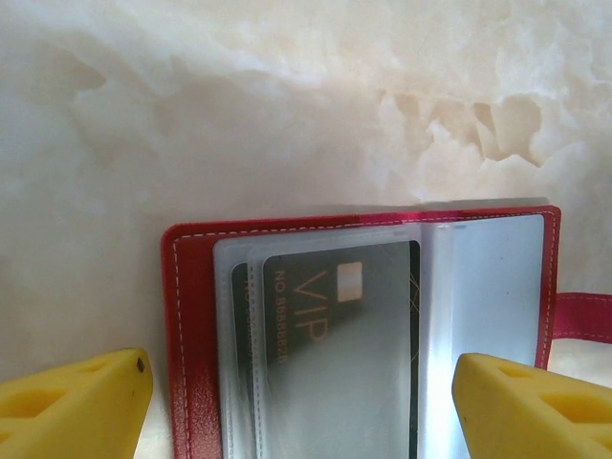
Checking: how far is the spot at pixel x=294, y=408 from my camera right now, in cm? It's 11.0 cm away.
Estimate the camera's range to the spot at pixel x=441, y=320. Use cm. The spot at pixel x=441, y=320 sits about 13.8 cm away.
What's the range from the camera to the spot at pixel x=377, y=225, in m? Roughly 0.121 m.
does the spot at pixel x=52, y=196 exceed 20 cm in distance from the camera no
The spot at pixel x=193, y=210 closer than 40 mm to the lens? no
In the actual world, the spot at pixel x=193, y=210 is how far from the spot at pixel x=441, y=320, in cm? It's about 9.7 cm.
